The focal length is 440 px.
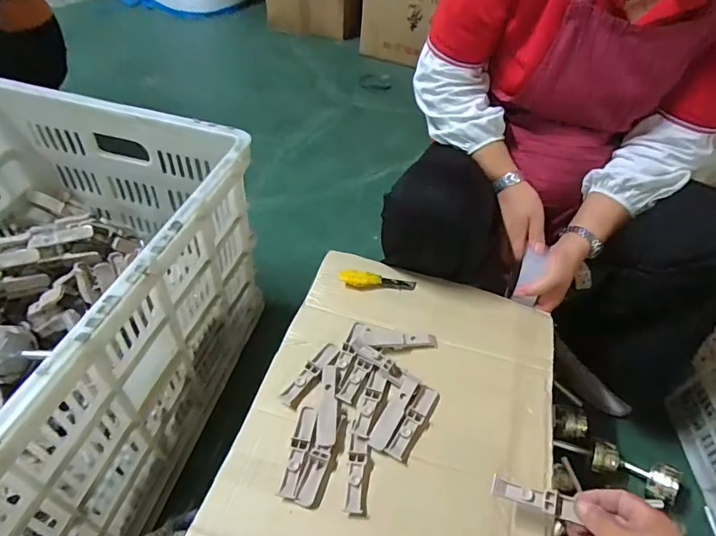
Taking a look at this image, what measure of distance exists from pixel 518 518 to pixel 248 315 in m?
0.612

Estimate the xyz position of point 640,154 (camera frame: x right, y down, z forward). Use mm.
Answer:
(417, -168, 640)

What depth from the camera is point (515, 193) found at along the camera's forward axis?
2.192ft

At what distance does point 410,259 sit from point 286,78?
1.267 metres

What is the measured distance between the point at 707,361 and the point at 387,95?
1322 mm

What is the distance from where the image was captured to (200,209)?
0.593 metres

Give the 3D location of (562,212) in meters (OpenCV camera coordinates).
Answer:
(0.336, -0.091, 0.715)

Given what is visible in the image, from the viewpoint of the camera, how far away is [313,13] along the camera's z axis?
1.940 metres

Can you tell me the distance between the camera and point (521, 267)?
0.667 metres

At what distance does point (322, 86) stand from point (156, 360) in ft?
4.437

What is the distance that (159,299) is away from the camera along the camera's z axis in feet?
1.842

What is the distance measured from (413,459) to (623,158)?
0.539 m

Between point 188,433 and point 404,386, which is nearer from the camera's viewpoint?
point 404,386

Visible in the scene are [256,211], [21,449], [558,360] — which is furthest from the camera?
[256,211]

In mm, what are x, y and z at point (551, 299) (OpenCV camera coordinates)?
(291, 48, 653)

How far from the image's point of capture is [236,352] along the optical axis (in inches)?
33.50

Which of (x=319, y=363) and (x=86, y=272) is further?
(x=86, y=272)

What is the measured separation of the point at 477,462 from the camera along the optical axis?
18.79 inches

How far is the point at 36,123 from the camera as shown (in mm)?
754

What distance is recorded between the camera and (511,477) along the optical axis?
1.524 ft

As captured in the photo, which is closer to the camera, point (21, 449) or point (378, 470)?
point (21, 449)

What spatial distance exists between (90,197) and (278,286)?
39.5 centimetres

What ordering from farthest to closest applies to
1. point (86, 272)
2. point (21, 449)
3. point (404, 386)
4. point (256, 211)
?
point (256, 211) → point (86, 272) → point (404, 386) → point (21, 449)
